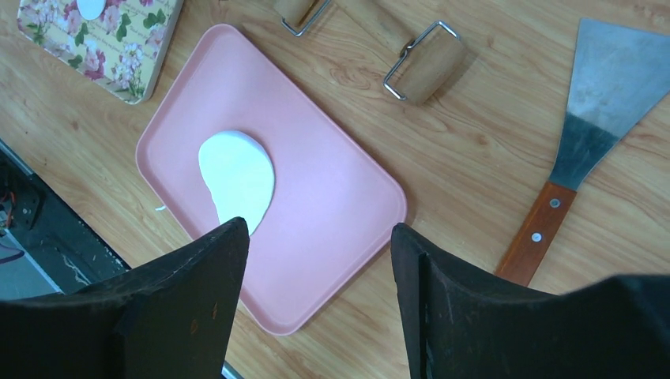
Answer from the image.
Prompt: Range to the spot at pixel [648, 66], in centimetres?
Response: 24.8 centimetres

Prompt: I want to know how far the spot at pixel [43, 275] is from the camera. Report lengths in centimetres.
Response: 54.0 centimetres

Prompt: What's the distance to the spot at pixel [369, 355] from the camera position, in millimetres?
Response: 342 millimetres

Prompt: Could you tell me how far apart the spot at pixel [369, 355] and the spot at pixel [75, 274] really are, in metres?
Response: 0.460 metres

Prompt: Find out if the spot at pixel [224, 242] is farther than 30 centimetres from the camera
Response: Nope

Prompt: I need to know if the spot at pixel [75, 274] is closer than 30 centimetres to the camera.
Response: Nope

